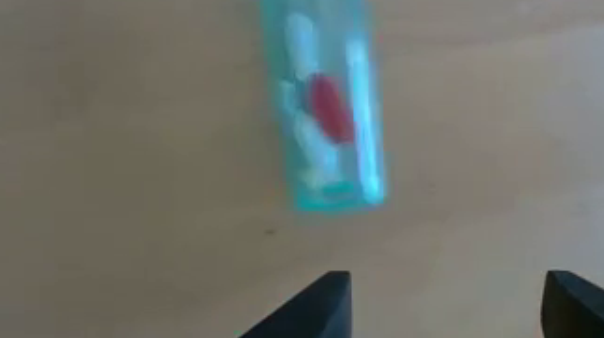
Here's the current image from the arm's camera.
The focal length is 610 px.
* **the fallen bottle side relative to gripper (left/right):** left
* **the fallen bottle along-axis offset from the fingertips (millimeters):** 57
